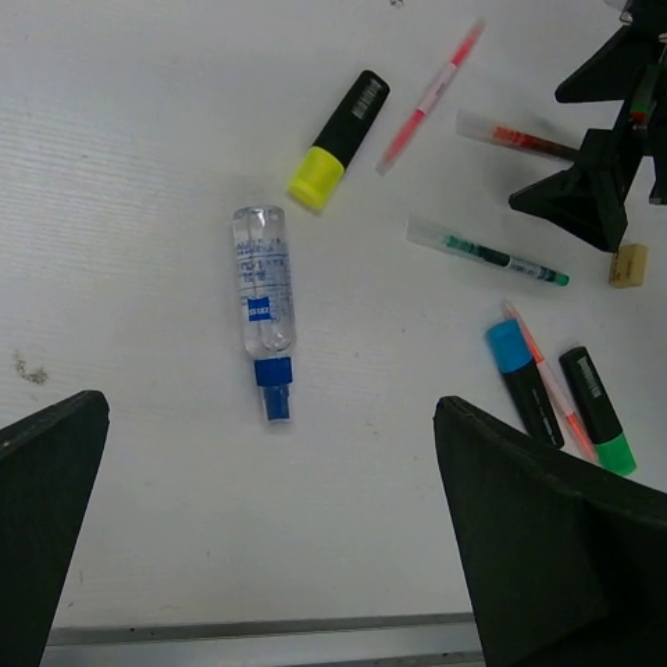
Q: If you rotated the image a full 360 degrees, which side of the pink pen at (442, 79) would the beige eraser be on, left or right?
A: Right.
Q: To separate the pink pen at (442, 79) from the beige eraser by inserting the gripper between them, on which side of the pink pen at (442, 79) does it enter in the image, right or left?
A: Right.
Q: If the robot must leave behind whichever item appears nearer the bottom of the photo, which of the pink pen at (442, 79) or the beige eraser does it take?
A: The pink pen.
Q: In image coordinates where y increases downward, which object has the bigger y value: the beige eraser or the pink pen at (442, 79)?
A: The beige eraser.
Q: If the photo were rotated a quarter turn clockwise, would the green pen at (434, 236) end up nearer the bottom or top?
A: Bottom.
